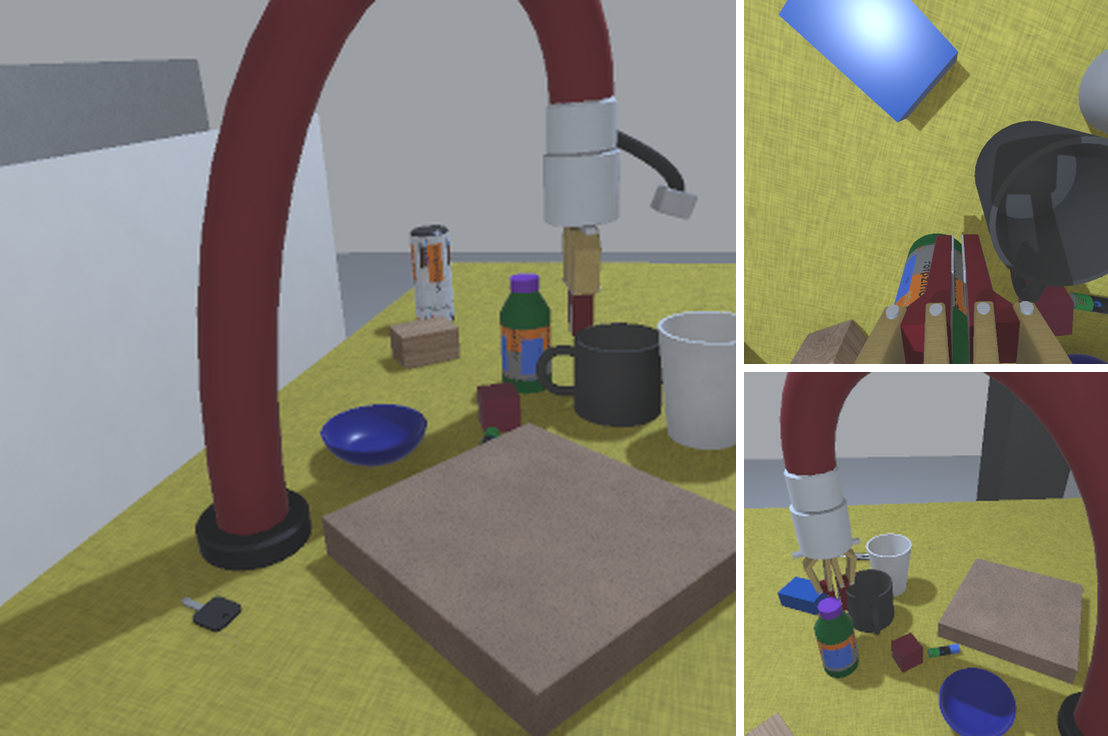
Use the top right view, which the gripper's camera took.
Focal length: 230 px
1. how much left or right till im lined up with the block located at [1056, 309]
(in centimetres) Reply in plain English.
The lateral shift required before the jaws line up with the block located at [1056, 309] is 8.0 centimetres to the right.
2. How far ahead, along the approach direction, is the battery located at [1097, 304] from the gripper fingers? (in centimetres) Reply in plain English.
To be level with the battery located at [1097, 304], the gripper must still advance 5.1 centimetres.
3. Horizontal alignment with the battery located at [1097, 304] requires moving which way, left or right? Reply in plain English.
From the hand's current position, the battery located at [1097, 304] is to the right.
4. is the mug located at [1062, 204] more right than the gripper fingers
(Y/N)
Y
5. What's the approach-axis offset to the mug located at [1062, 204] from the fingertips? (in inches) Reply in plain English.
The approach depth from the fingertips to the mug located at [1062, 204] is about 2.2 inches.
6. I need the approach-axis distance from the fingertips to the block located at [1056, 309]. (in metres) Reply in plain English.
The block located at [1056, 309] lies ahead of the gripper tips, along the gripper axis, by 0.028 metres.
